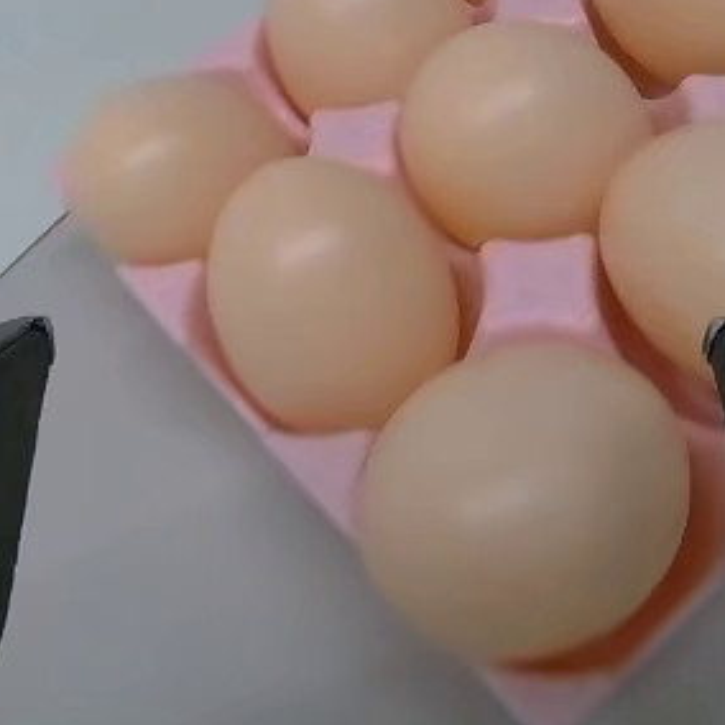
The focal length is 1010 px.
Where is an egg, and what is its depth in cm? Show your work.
Location: (524, 496)
Opposite edges: (366, 559), (684, 445)
Apparent size = sqrt((684 - 366)^2 + (559 - 445)^2) = 338 px
True size: about 4.6 cm
Distance = focal length * true size / apparent size = 1010 * 4.6 / 338 = 13.7 cm
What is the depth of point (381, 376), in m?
0.156
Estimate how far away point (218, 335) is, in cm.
16.4
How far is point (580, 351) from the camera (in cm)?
14.7
